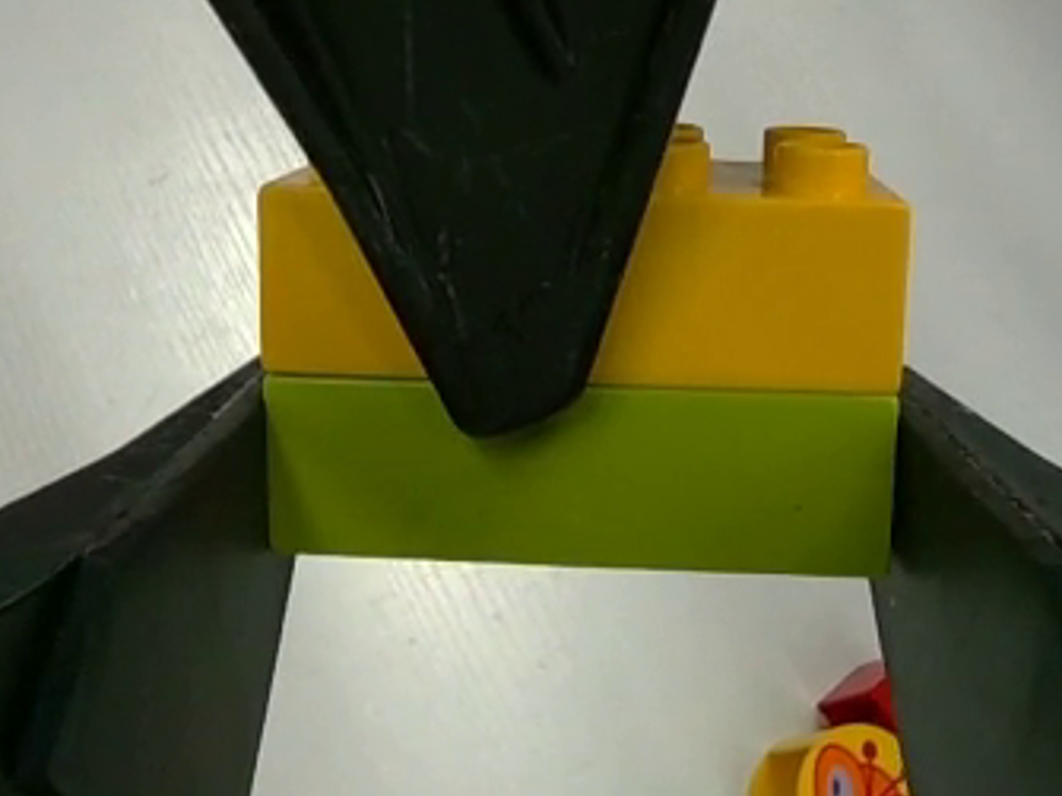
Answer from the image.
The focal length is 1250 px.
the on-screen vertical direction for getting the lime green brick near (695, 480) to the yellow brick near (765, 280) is up
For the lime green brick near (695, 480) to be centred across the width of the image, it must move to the left.
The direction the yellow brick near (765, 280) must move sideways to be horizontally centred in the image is left.
